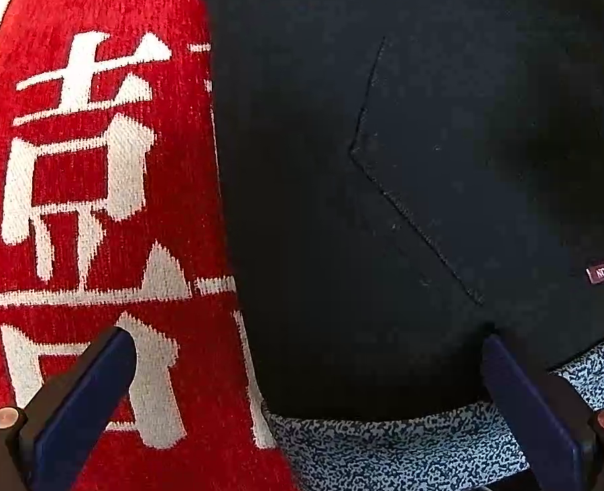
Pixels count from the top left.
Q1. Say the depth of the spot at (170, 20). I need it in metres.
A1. 0.187 metres

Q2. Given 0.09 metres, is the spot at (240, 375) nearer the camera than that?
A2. No

